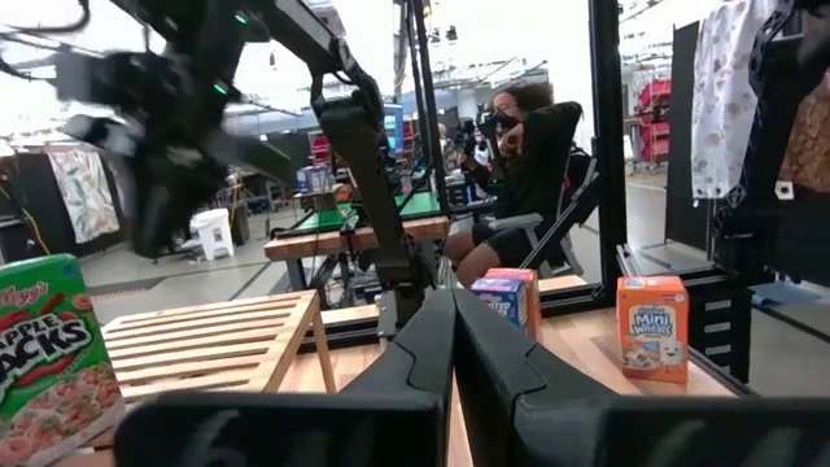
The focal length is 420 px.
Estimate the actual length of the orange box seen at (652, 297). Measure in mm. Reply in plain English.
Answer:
It measures roughly 132 millimetres.
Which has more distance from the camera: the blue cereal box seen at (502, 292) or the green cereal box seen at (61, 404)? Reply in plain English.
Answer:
The blue cereal box lies farther out.
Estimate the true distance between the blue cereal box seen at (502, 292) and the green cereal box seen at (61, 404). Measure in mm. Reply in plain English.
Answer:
About 462 millimetres, straight-line.
